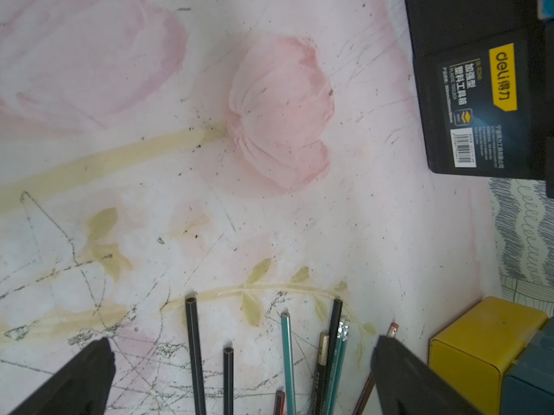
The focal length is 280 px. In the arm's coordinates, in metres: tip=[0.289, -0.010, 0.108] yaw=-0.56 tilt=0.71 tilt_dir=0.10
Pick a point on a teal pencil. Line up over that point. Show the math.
Teal pencil: pixel (286, 315)
Spot straight below the gripper: (159, 279)
Offset right in the picture ≈ 0.104 m
Offset up in the picture ≈ -0.048 m
Picture right, in the arm's axes = (cos(yaw), sin(yaw)) = (cos(-0.56), sin(-0.56)) = (0.847, -0.531)
Picture up, in the arm's axes = (-sin(yaw), cos(yaw)) = (0.531, 0.847)
Move = offset right × picture right + offset up × picture up = 0.104 × (0.847, -0.531) + (-0.048) × (0.531, 0.847) = (0.063, -0.096) m
Goal = tip + move = (0.289, -0.010) + (0.063, -0.096) = (0.352, -0.106) m
Length of the move = √(0.063² + (-0.096)²) = 0.115 m
Lined up before moving (within 0.02 m)? 0.115 ≥ 0.02, so no
